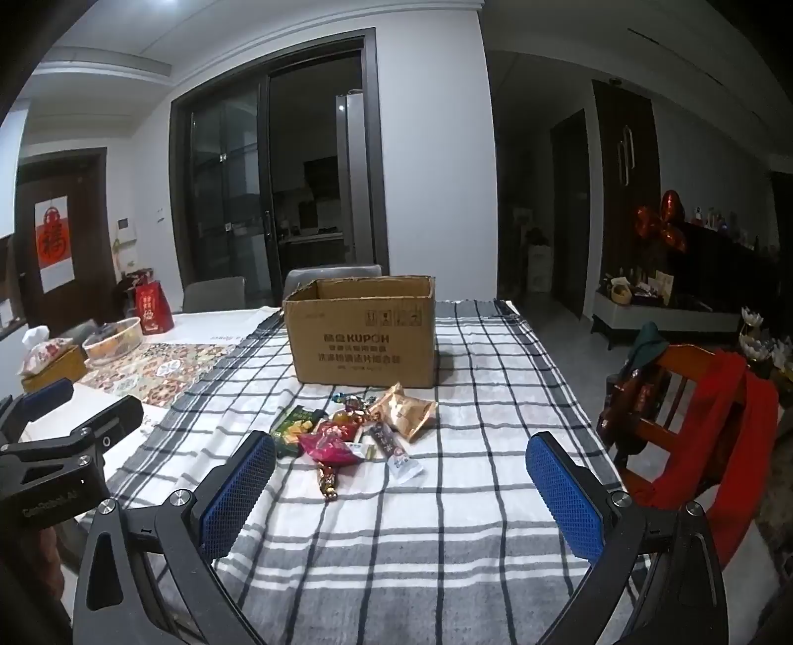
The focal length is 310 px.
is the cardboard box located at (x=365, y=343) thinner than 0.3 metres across yes
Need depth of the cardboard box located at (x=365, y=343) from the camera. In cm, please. roughly 46.3 centimetres
